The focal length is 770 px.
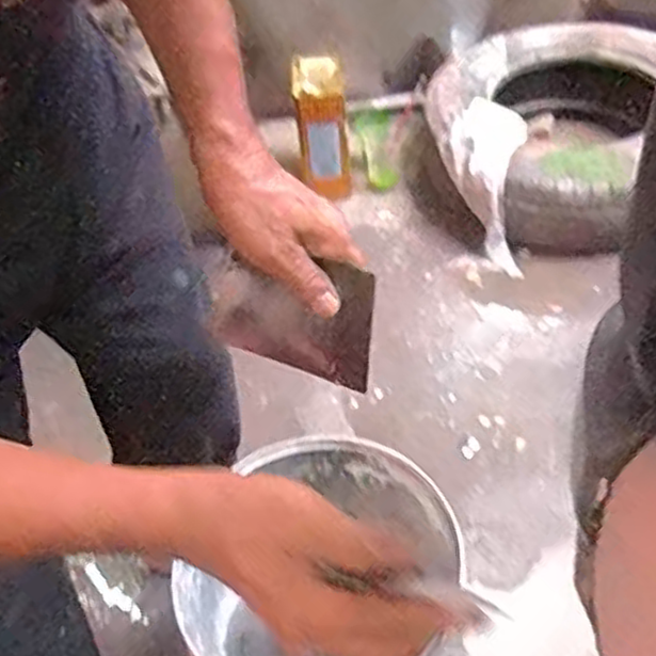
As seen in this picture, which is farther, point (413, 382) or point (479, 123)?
point (479, 123)

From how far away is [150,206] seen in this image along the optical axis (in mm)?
663

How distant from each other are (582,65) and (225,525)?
1.629 meters

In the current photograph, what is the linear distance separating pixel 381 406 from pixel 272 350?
745 millimetres

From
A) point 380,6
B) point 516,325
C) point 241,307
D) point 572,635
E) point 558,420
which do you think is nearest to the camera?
point 241,307

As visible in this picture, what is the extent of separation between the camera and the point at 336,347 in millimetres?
533

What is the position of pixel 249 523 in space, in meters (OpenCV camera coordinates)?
(-0.038, 0.093, 0.364)

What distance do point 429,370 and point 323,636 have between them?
0.994 metres

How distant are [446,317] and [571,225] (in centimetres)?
31.1

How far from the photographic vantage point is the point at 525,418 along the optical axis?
4.037 feet

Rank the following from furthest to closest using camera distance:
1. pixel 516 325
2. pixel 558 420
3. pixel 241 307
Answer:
1. pixel 516 325
2. pixel 558 420
3. pixel 241 307

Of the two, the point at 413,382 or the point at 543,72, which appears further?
the point at 543,72

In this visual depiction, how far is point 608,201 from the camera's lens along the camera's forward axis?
1340 mm

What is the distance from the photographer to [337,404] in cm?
129.6

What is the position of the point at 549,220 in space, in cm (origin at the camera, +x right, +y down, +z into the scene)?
(41.9, -20.2, 146.8)

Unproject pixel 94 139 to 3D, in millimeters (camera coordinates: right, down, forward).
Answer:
(-179, -144, 602)

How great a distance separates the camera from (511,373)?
130.5cm

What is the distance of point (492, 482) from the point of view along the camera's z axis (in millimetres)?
1157

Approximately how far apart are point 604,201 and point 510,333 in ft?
0.905

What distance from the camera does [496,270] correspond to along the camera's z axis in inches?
57.93

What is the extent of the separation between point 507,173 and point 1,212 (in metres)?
1.031

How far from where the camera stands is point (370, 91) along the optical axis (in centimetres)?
179.4

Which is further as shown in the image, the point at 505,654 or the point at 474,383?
the point at 474,383
